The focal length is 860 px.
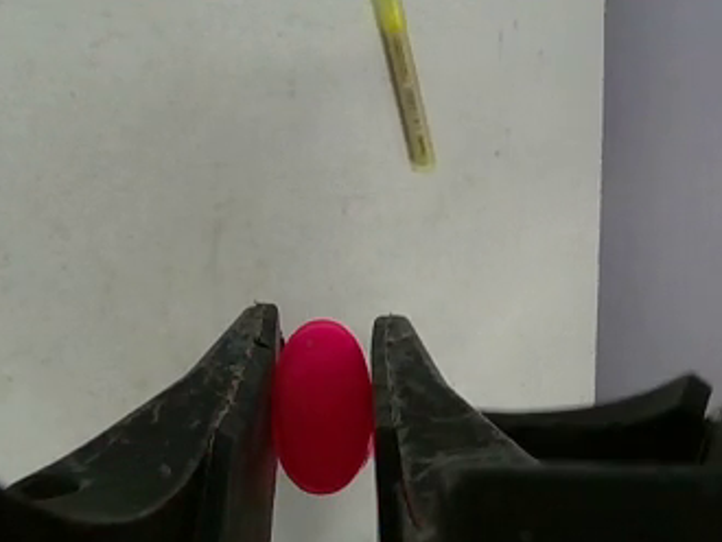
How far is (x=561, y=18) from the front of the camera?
1.991ft

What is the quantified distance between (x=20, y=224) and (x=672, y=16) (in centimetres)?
60.2

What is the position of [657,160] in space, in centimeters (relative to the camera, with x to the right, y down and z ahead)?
(25.7, -9.6, 73.9)

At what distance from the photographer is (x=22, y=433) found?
11.27 inches

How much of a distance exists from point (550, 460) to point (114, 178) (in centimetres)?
20.4

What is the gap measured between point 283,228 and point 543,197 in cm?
28.4

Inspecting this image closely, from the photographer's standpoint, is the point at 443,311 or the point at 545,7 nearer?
the point at 443,311

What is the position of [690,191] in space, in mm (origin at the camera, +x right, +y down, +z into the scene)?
(281, -68, 729)

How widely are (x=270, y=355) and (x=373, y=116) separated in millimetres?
320

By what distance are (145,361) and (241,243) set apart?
0.066m

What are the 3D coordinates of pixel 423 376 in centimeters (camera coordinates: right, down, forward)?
(0.8, 1.4, 11.2)

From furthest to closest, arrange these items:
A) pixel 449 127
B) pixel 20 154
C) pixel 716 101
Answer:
pixel 716 101, pixel 449 127, pixel 20 154

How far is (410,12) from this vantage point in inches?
17.65

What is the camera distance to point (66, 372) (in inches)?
11.72

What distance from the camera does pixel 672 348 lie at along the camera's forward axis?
76.8cm

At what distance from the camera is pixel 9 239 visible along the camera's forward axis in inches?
10.78

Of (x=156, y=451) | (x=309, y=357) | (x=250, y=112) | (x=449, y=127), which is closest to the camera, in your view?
(x=156, y=451)

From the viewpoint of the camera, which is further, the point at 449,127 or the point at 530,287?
the point at 530,287

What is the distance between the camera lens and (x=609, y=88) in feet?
2.458

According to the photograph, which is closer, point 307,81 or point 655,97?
point 307,81

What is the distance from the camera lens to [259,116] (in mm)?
363

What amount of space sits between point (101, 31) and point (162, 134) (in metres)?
0.045

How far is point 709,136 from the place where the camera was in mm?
712
